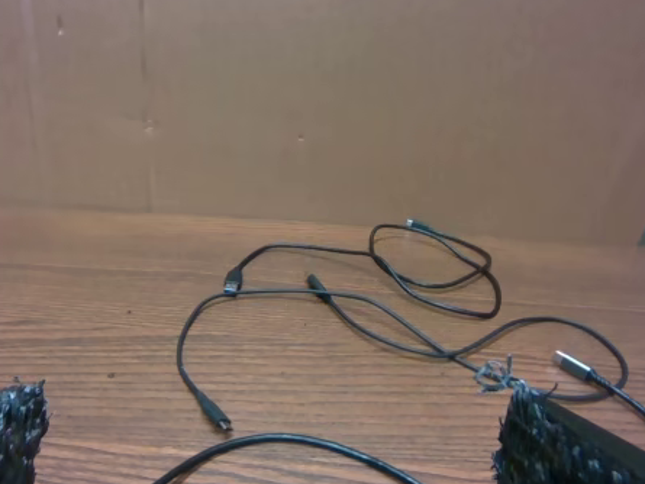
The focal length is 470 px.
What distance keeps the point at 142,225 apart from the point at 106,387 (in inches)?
11.49

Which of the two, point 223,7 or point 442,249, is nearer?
point 223,7

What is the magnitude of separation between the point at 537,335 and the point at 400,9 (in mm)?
376

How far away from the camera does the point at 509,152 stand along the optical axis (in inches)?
24.37

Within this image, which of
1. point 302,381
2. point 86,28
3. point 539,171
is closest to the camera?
point 302,381

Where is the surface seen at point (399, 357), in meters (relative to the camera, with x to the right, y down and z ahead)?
(0.063, 0.097, 0.403)

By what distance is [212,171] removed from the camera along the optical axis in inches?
23.80

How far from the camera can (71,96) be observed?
1.814 feet

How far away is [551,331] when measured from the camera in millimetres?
464

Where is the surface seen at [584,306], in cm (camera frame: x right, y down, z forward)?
(26.9, 6.7, 51.2)

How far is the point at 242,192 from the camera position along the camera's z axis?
0.619 m

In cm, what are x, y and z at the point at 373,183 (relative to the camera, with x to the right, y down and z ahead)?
(6.5, -7.7, 62.5)

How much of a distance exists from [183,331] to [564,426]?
1.164 ft

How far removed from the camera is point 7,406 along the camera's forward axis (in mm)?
77

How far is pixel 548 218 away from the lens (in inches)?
26.02

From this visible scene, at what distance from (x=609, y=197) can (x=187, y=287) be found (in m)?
0.555

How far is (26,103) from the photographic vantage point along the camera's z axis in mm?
552

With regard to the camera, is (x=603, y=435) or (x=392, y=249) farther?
(x=392, y=249)

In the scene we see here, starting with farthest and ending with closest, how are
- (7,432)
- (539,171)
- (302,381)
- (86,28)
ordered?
(539,171)
(86,28)
(302,381)
(7,432)

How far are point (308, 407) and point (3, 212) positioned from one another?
19.56 inches

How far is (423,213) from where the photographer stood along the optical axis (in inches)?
25.48

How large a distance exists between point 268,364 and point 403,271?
22.5 cm

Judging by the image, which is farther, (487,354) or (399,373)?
(487,354)
